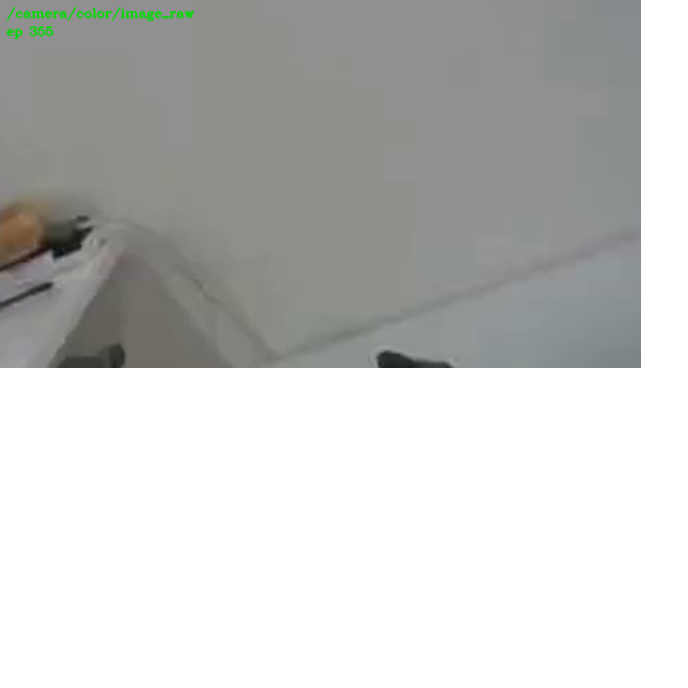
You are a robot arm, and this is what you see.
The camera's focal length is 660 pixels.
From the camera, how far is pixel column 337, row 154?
67.7 cm.
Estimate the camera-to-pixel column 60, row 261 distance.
61.4 cm.
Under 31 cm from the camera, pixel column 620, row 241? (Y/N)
N.
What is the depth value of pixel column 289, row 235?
69.8 cm.
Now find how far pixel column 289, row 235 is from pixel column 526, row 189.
24.0 cm.
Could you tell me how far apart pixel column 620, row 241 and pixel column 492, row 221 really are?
12.4 cm.
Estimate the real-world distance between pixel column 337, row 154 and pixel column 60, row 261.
29.6 cm.
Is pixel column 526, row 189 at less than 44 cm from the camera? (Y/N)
N.
